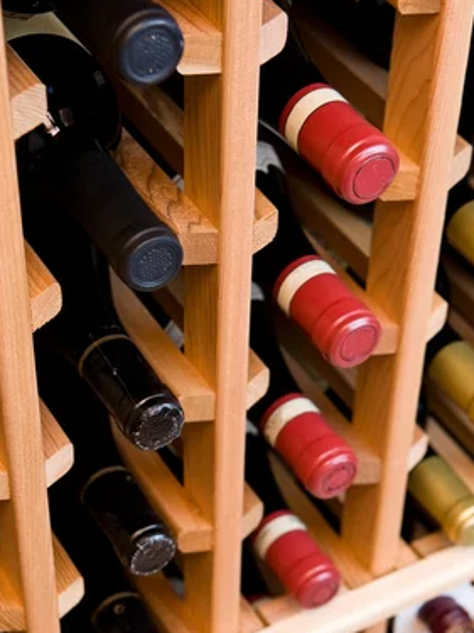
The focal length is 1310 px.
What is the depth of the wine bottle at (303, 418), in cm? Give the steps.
Endpoints: (251, 318), (351, 485)
True span ≈ 12.2 cm
Span in pixels = √((351 - 251)² + (485 - 318)²) = 195 px
Depth = focal length × true span / span in pixels = 1310 × 12.2 / 195 = 82.0 cm
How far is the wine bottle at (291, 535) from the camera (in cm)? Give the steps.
Endpoints: (247, 439), (335, 595)
True span ≈ 11.9 cm
Span in pixels = √((335 - 247)² + (595 - 439)²) = 179 px
Depth = focal length × true span / span in pixels = 1310 × 11.9 / 179 = 87.1 cm
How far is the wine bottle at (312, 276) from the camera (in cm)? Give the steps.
Endpoints: (257, 145), (377, 346)
True span ≈ 13.5 cm
Span in pixels = √((377 - 257)² + (346 - 145)²) = 234 px
Depth = focal length × true span / span in pixels = 1310 × 13.5 / 234 = 75.6 cm
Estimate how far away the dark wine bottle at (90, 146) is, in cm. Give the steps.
Endpoints: (29, 33), (145, 293)
True span ≈ 14.3 cm
Span in pixels = √((145 - 29)² + (293 - 33)²) = 285 px
Depth = focal length × true span / span in pixels = 1310 × 14.3 / 285 = 65.7 cm
